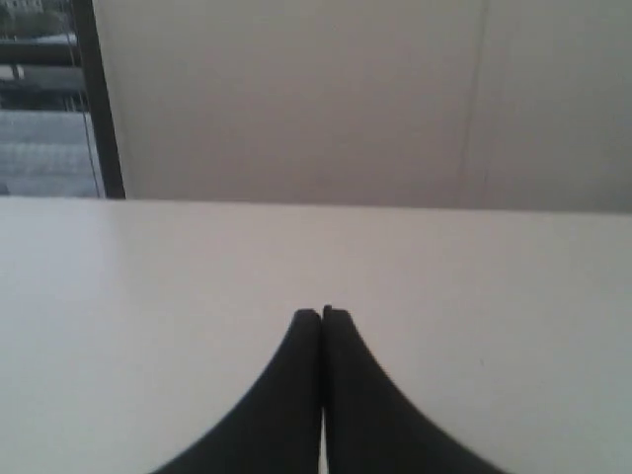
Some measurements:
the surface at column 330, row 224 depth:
679 mm
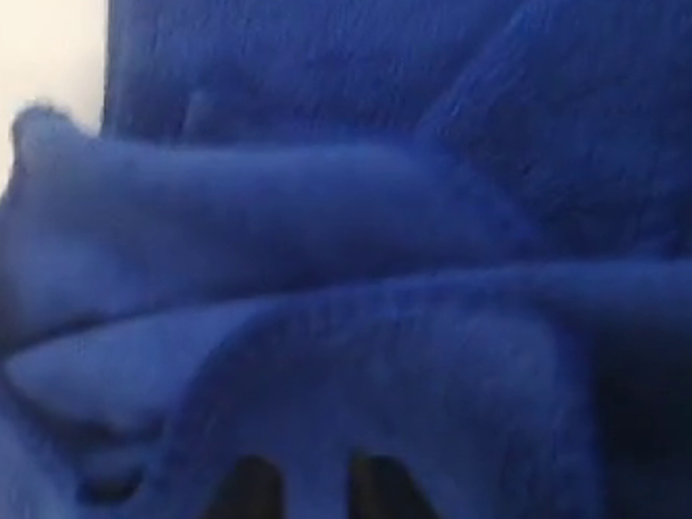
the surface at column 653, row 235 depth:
145 mm
